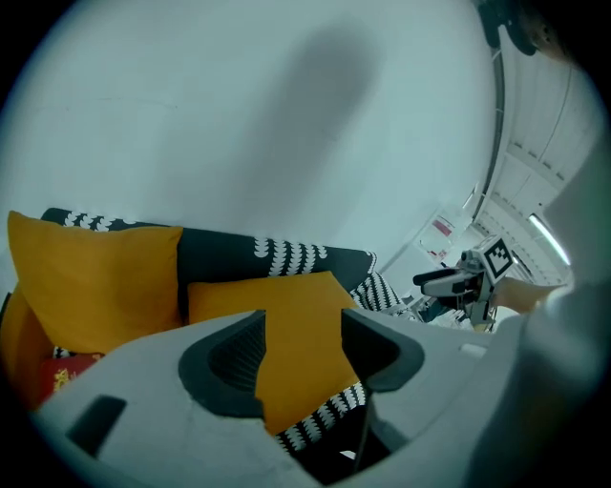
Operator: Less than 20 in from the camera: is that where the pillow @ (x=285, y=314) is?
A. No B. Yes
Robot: B
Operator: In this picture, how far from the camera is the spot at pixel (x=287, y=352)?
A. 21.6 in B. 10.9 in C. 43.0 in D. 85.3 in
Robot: B
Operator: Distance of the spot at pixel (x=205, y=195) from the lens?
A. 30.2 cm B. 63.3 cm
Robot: A
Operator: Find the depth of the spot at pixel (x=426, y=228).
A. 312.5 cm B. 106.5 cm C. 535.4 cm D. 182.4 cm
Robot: B
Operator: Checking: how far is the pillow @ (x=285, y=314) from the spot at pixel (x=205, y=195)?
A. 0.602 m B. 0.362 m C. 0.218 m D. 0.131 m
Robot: B
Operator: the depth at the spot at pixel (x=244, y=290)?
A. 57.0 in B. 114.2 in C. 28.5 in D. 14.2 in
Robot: D
